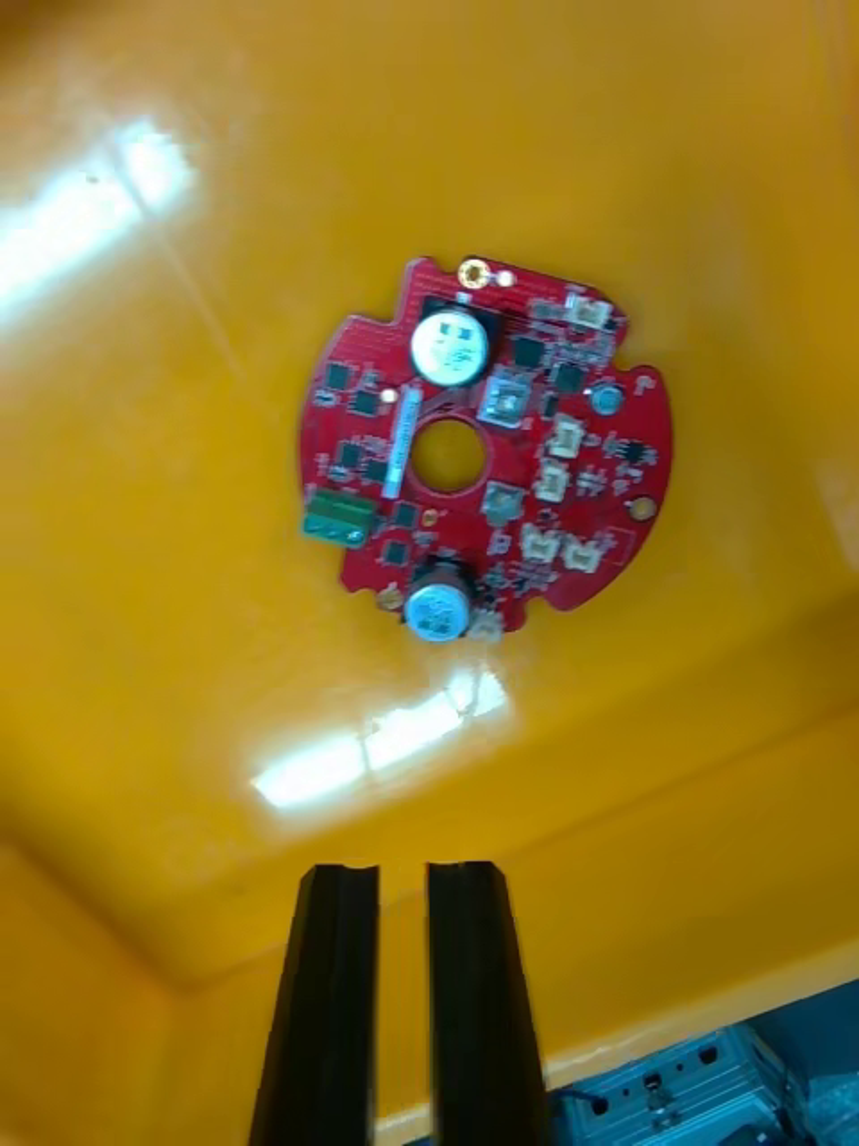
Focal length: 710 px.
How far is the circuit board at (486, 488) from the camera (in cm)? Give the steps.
Real size ≈ 9.4 cm
Endpoints: (486, 260), (486, 638)
Size in the image = 638 − 260 = 378 px
Depth = focal length × real size ÷ size in the image = 710 × 9.4 ÷ 378 = 17.7 cm
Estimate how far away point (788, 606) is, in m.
0.21
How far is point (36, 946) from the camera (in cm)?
22.3
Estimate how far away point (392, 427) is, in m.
0.17
